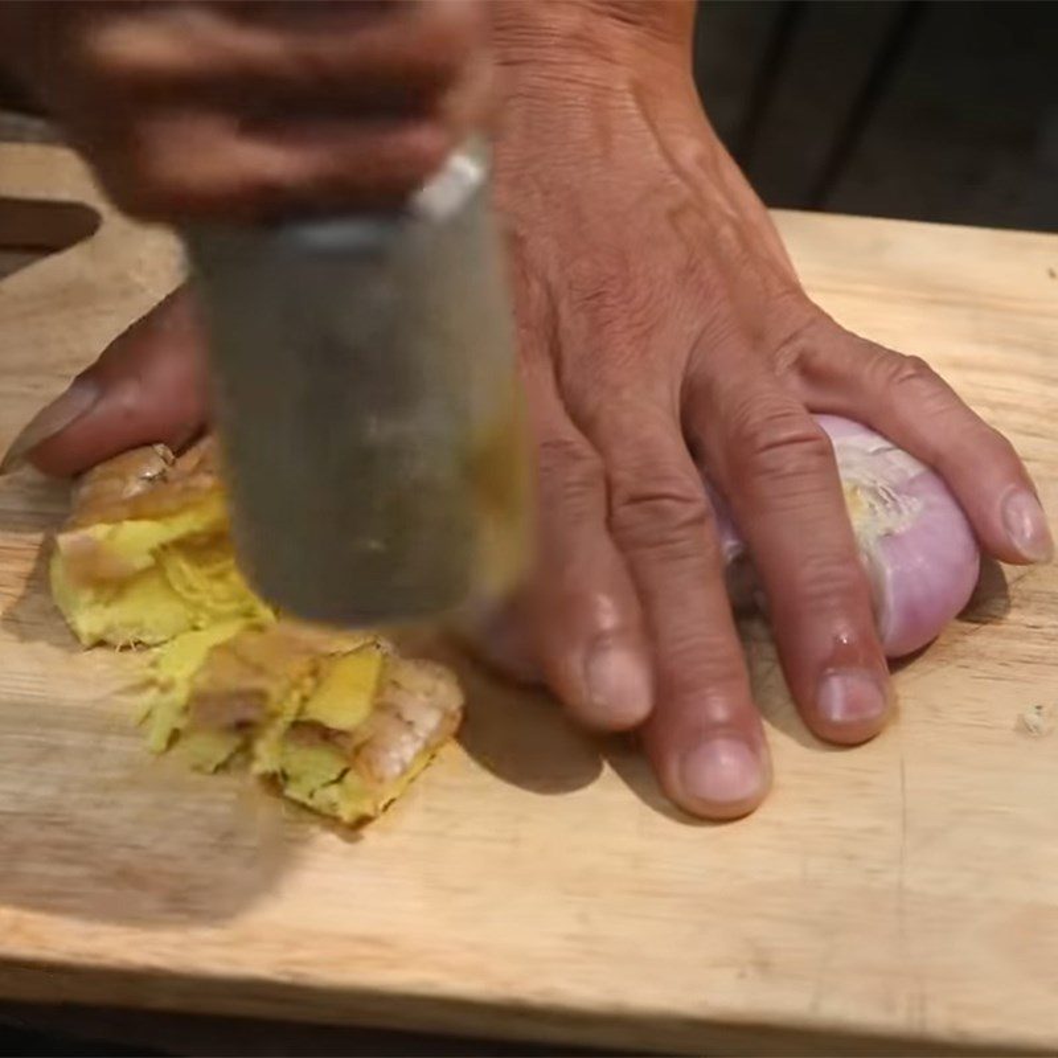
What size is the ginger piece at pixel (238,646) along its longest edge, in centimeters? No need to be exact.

About 8 centimetres

